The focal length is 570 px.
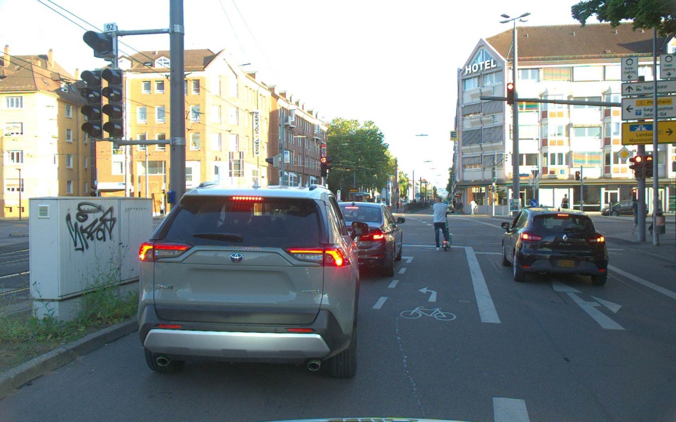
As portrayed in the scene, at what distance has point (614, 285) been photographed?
11.1 metres

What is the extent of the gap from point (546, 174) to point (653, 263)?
51387 mm

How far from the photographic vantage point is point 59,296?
6198 mm

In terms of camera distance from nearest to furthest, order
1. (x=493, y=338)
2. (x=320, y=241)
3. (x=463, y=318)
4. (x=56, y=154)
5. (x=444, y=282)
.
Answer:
1. (x=320, y=241)
2. (x=493, y=338)
3. (x=463, y=318)
4. (x=444, y=282)
5. (x=56, y=154)

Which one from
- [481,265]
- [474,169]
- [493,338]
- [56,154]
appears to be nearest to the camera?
[493,338]

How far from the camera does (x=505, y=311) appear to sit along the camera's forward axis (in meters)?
8.22

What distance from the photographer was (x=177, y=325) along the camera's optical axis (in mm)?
4189

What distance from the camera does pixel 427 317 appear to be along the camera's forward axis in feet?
25.4

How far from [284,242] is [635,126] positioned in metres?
21.6

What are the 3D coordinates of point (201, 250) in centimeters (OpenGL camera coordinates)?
(-106, -30, -425)

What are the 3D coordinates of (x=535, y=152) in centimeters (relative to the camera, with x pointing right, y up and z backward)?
(2168, 598, -6413)

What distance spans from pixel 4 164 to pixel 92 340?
76.2 metres

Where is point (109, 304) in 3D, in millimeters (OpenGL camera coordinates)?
(-2753, -1090, -6694)

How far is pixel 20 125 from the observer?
7038 centimetres

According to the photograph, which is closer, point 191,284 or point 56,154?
point 191,284

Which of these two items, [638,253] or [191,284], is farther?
[638,253]

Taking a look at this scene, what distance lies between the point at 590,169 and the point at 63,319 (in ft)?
215

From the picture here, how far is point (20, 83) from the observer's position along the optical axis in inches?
2817

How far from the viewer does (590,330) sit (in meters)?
7.10

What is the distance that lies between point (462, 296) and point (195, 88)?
6545 cm

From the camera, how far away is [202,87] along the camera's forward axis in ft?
228

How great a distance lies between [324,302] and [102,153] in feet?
237
